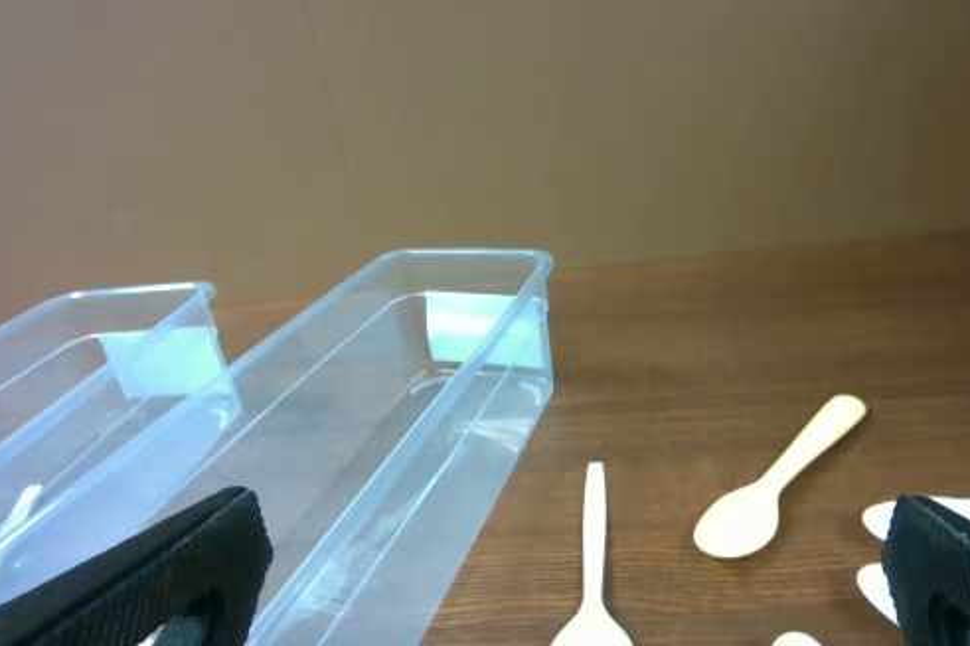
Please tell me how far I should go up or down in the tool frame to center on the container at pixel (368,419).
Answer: 18.5 centimetres down
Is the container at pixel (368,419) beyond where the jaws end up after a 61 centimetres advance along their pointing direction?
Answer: no
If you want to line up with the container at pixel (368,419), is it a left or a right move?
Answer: left
